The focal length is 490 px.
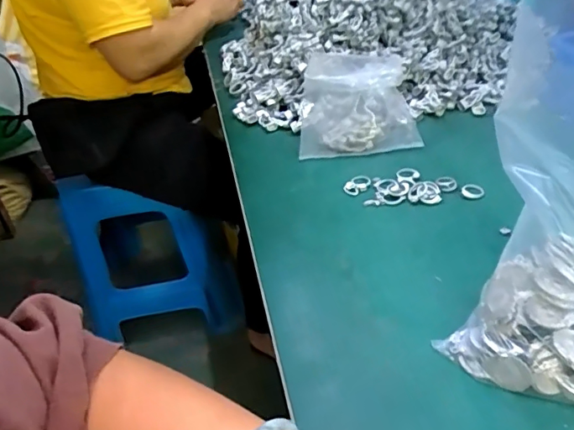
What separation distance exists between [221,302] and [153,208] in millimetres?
312

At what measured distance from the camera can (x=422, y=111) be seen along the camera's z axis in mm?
656

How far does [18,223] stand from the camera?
1781 mm

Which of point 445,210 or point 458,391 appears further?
point 445,210

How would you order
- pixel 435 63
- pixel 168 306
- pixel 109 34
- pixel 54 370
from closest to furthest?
1. pixel 54 370
2. pixel 435 63
3. pixel 109 34
4. pixel 168 306

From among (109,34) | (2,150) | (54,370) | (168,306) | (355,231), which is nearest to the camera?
(54,370)

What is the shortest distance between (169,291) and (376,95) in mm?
809

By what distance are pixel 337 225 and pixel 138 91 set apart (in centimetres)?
63.1

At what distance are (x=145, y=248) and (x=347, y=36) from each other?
1142 millimetres

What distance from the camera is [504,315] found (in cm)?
32.6

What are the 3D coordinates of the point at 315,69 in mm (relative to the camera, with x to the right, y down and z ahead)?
(34, -175, 591)

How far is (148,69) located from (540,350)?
0.786m

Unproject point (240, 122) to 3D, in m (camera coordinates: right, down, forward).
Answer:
(-0.065, -0.130, 0.687)

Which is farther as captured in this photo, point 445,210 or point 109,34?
point 109,34

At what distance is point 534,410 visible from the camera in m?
0.323

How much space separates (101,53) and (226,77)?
246mm

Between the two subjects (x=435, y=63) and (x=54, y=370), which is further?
(x=435, y=63)

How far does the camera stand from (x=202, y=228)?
1.097 metres

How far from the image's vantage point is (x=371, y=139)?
593 mm

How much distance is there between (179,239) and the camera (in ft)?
3.725

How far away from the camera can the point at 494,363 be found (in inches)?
13.02

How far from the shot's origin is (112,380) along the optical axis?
0.286 metres

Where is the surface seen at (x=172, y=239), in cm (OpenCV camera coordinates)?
(-37.4, 8.1, 160.5)
